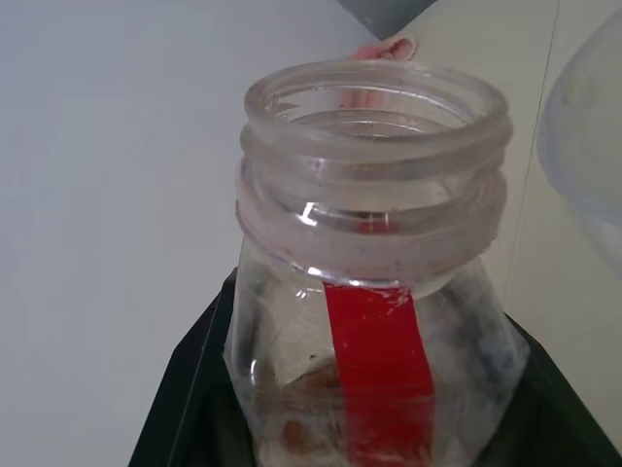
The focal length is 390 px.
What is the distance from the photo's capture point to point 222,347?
0.068m

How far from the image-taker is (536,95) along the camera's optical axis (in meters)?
0.327

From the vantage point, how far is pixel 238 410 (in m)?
0.061

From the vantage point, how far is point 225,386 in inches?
2.41

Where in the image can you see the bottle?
(375,242)

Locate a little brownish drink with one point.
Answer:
[308, 384]

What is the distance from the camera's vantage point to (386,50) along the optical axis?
69.1 centimetres

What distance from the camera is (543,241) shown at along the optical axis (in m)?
0.266

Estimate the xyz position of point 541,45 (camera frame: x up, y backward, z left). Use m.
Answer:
(0.189, -0.370, -0.225)

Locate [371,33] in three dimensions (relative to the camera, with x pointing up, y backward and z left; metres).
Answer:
(0.435, -0.807, -0.127)

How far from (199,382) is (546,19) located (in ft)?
1.591

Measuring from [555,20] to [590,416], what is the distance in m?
0.445

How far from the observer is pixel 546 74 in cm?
33.7

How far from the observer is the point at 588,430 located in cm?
6.1
